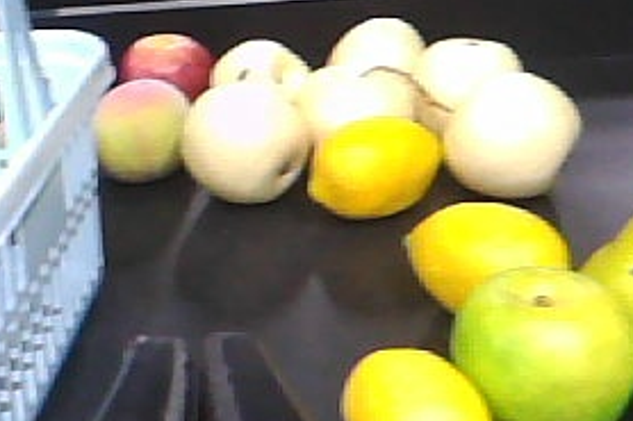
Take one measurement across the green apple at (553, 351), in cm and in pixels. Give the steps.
Physical span: about 6.8 cm
Edge pixels: (485, 395), (620, 310)
Span in the image = sqrt((620 - 485)^2 + (395 - 310)^2) = 160 px
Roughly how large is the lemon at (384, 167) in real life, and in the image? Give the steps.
Physical span: about 8.1 cm
Edge pixels: (310, 167), (438, 167)
Span in the image = 438 - 310 = 128 px
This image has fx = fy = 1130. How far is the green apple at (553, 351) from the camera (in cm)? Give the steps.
Depth = focal length * physical span / span in the image = 1130 * 6.8 / 160 = 48.0 cm
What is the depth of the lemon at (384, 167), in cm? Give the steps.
Depth = focal length * physical span / span in the image = 1130 * 8.1 / 128 = 71.5 cm
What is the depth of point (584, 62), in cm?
92.6
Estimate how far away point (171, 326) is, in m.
0.636
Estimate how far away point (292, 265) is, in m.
0.683
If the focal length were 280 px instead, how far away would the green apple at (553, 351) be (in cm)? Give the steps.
Depth = focal length * physical span / span in the image = 280 * 6.8 / 160 = 11.9 cm
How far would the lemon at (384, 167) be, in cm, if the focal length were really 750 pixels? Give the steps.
Depth = focal length * physical span / span in the image = 750 * 8.1 / 128 = 47.5 cm
